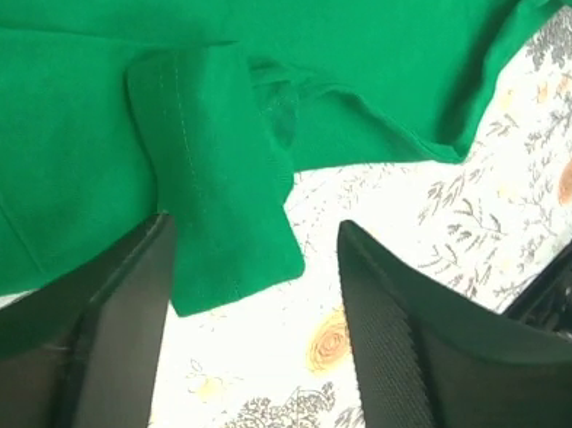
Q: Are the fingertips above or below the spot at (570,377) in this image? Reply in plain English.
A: In the image, the fingertips are above the spot at (570,377).
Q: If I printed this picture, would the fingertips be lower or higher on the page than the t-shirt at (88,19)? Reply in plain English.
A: The fingertips are lower in the picture.
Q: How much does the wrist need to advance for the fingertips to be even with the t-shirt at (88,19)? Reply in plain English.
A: The approach depth from the fingertips to the t-shirt is about 6.3cm.
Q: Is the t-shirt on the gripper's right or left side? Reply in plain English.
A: Horizontally, the t-shirt is offset from the gripper to the left.
